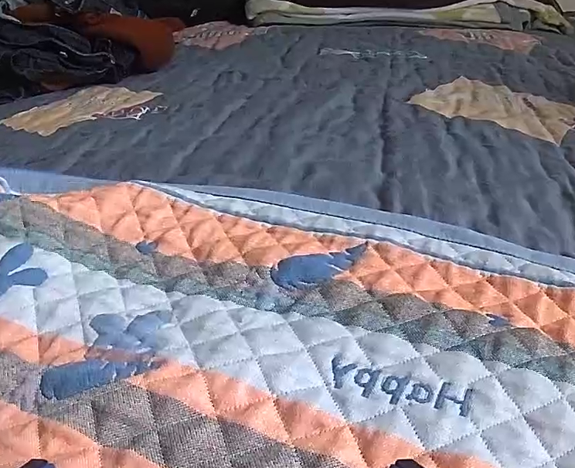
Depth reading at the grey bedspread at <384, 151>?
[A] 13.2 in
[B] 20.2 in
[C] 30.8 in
[B] 20.2 in
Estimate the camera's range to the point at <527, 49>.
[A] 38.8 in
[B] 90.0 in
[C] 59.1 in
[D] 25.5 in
[A] 38.8 in
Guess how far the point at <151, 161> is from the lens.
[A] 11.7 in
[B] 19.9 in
[B] 19.9 in
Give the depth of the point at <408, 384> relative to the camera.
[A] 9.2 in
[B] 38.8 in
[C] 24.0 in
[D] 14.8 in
[A] 9.2 in
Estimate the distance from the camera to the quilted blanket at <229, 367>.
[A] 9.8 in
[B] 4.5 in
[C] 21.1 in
[A] 9.8 in
